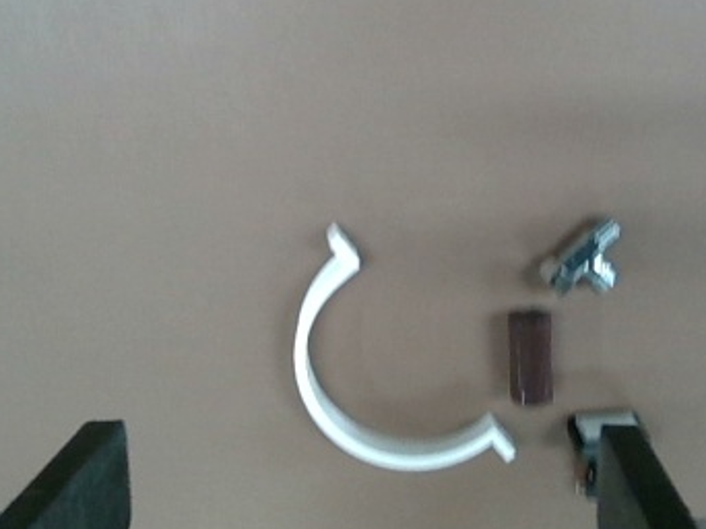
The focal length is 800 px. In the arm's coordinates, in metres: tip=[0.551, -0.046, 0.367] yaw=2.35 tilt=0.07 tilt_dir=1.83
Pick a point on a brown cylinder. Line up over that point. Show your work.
Brown cylinder: at (527, 323)
Going straight down, the gripper lands at: (361, 190)
Gap right in the image ≈ 0.107 m
Gap up in the image ≈ -0.089 m
Image right, in the arm's axes = (cos(yaw), sin(yaw)) = (cos(2.35), sin(2.35)) = (-0.703, 0.711)
Image up, in the arm's axes = (-sin(yaw), cos(yaw)) = (-0.711, -0.703)
Move = gap right × image right + gap up × image up = 0.107 × (-0.703, 0.711) + (-0.089) × (-0.711, -0.703) = (-0.012, 0.139) m
Goal = tip + move = (0.551, -0.046) + (-0.012, 0.139) = (0.539, 0.093) m
Length of the move = √((-0.012)² + 0.139²) = 0.140 m
Lined up to begin with (within 0.02 m)? 0.140 ≥ 0.02, so no
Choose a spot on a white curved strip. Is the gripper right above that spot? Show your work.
White curved strip: at (380, 451)
Going straight down, the gripper lands at: (361, 190)
Gap right in the image ≈ 0.007 m
Gap up in the image ≈ -0.177 m
Image right, in the arm's axes = (cos(yaw), sin(yaw)) = (cos(2.35), sin(2.35)) = (-0.703, 0.711)
Image up, in the arm's axes = (-sin(yaw), cos(yaw)) = (-0.711, -0.703)
Move = gap right × image right + gap up × image up = 0.007 × (-0.703, 0.711) + (-0.177) × (-0.711, -0.703) = (0.121, 0.129) m
Goal = tip + move = (0.551, -0.046) + (0.121, 0.129) = (0.672, 0.083) m
Length of the move = √(0.121² + 0.129²) = 0.177 m
Lined up (within 0.02 m)? 0.177 ≥ 0.02, so no
